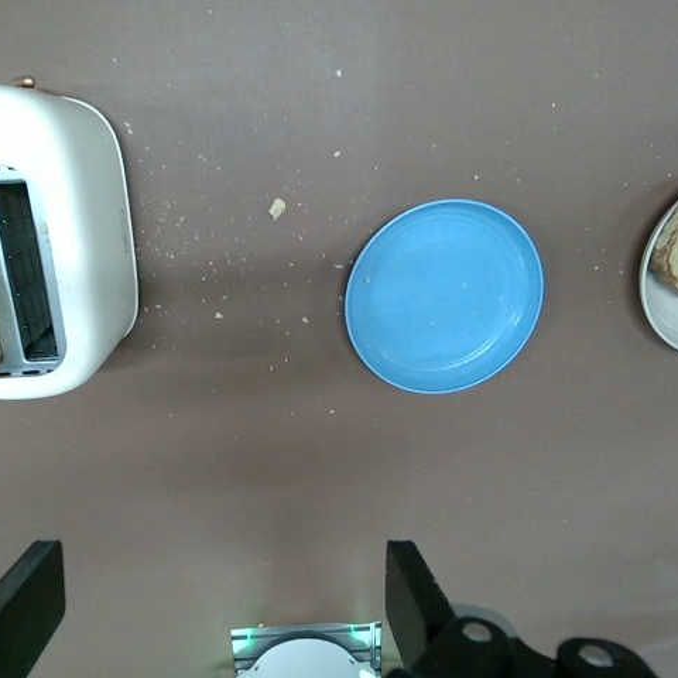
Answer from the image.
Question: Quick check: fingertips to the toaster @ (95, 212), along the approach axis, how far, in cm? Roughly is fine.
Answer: 26cm

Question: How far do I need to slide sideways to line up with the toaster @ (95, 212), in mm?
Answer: 116mm left

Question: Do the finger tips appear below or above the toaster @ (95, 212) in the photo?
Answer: below

